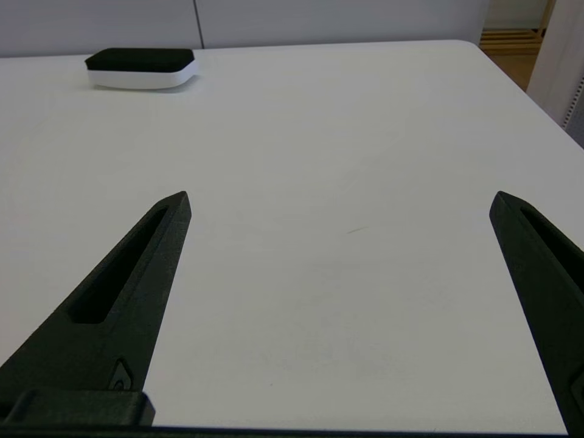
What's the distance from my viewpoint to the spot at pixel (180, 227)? The depth of the spot at pixel (180, 227) is 12.5cm.
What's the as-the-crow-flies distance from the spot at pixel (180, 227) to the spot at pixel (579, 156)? The Euclidean distance from the spot at pixel (180, 227) to the spot at pixel (579, 156) measures 41.1cm.
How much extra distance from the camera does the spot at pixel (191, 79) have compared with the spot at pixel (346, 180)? The extra depth of the spot at pixel (191, 79) over the spot at pixel (346, 180) is 17.6cm.
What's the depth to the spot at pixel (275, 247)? The camera is separated from the spot at pixel (275, 247) by 31.3cm.
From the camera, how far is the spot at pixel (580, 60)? The distance between the lens and the spot at pixel (580, 60) is 104.5cm.
